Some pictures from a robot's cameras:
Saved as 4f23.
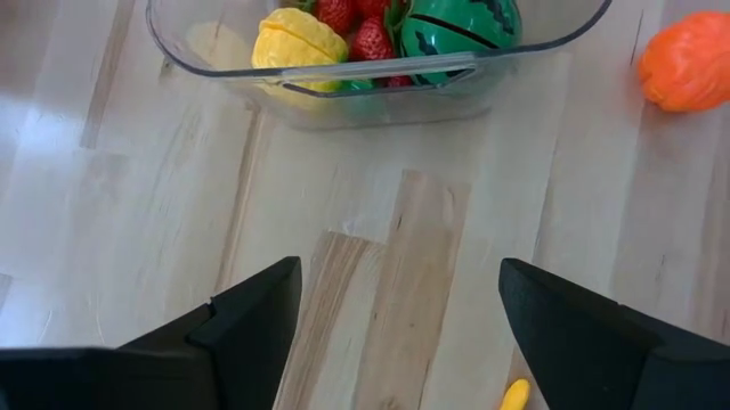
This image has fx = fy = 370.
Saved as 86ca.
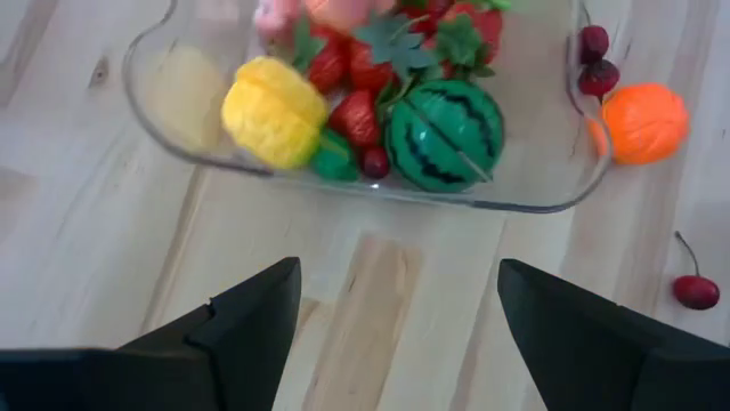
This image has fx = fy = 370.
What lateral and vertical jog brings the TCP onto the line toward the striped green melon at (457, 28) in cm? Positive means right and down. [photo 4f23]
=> [3.2, -7.6]
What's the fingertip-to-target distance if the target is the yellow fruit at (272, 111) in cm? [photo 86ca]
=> 11.0
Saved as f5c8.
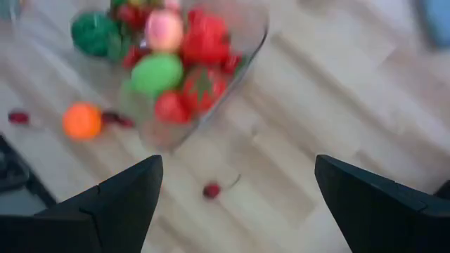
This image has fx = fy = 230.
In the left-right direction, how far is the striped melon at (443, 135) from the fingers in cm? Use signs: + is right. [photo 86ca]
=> 2.6
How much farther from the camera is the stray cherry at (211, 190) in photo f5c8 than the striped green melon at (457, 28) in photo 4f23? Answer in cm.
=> 12.8
